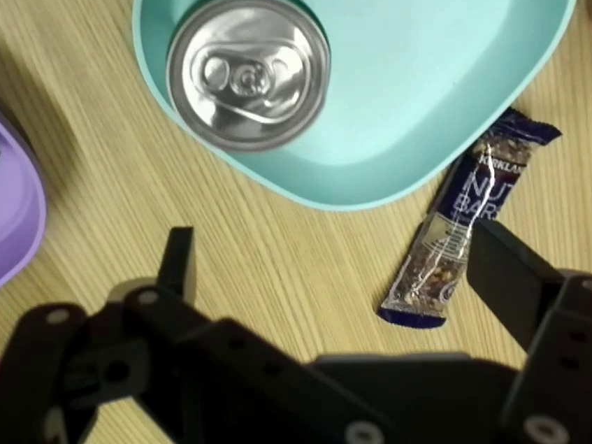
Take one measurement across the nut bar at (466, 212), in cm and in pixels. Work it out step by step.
Actual span ≈ 15.8 cm
Edges: (397, 324), (526, 117)
Span in the image = √((526 - 397)² + (324 - 117)²) = 244 px
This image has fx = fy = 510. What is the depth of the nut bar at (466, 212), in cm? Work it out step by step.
Distance = focal length · actual span / span in the image = 510 · 15.8 / 244 = 33.0 cm
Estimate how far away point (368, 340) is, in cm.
37.1
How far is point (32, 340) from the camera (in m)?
0.10
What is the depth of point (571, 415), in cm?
7.0
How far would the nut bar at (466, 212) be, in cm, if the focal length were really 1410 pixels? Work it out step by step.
Distance = focal length · actual span / span in the image = 1410 · 15.8 / 244 = 91.3 cm
